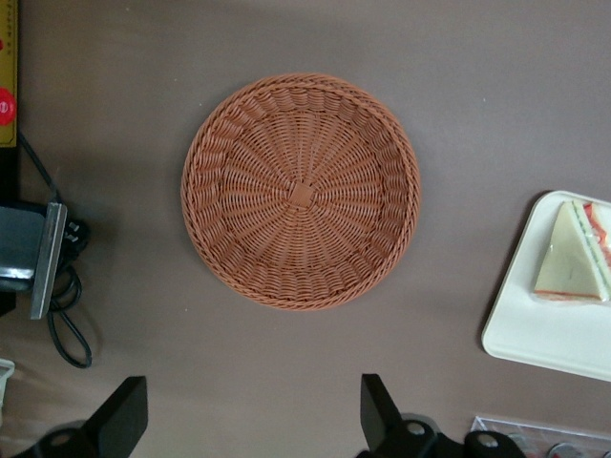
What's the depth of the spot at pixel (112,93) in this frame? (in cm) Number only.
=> 46.8
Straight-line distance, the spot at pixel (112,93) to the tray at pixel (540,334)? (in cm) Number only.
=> 70.7
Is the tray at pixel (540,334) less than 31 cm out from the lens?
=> Nope.
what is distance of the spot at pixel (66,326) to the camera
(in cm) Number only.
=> 54.3
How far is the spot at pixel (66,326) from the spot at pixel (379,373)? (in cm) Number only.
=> 47.9
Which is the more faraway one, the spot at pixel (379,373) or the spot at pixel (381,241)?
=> spot at pixel (379,373)
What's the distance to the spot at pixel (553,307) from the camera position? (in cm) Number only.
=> 56.4
